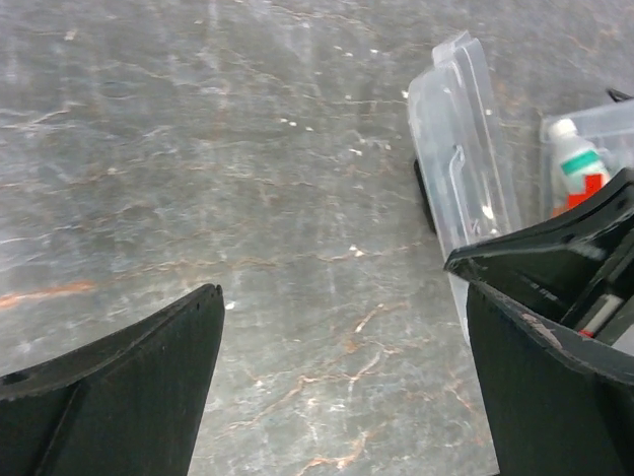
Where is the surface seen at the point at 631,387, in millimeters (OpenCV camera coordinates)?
(47, 22, 61)

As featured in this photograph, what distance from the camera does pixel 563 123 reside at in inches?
18.69

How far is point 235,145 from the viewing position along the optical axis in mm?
288

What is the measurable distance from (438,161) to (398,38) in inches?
4.34

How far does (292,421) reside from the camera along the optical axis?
1.043 ft

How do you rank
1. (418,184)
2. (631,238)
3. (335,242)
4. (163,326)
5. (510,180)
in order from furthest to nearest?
(510,180), (418,184), (335,242), (631,238), (163,326)

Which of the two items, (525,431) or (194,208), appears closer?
(525,431)

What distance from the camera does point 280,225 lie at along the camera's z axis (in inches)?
12.11

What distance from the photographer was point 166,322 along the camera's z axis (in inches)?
4.27

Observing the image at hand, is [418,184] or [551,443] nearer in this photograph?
[551,443]

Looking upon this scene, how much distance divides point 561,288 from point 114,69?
0.289 meters

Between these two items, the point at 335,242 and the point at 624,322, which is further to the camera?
the point at 335,242

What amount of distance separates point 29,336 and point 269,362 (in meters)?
0.140

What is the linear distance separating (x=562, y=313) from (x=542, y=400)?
201 millimetres

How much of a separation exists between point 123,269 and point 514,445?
0.221 meters

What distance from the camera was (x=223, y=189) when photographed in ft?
0.935

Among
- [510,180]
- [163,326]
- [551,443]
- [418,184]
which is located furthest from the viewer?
[510,180]

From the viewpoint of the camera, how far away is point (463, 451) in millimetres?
424

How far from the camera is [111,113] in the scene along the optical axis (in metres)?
0.249

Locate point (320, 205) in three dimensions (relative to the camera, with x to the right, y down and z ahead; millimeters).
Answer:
(3, -24, 325)

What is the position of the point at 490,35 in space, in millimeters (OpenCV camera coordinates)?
(176, -206, 430)

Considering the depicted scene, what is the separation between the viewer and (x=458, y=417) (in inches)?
16.49
